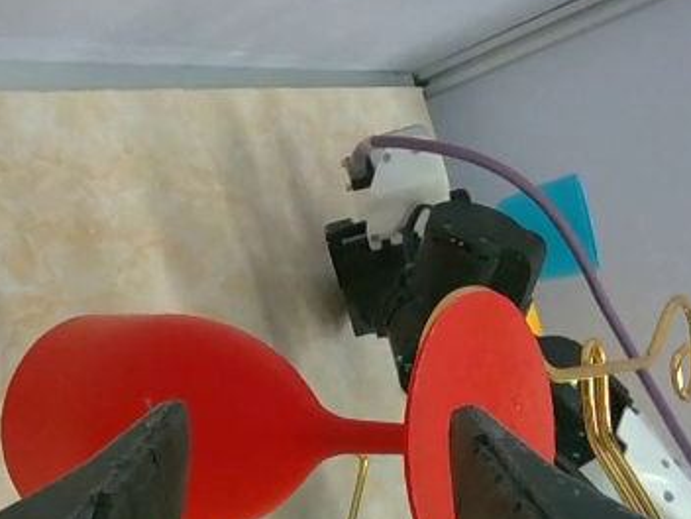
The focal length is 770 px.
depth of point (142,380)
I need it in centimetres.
21.0 centimetres
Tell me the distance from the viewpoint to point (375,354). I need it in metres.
0.652 metres
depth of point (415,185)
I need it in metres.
0.508 metres
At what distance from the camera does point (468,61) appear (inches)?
34.1 inches
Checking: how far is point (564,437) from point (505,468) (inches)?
13.5 inches
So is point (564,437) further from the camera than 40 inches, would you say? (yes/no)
no
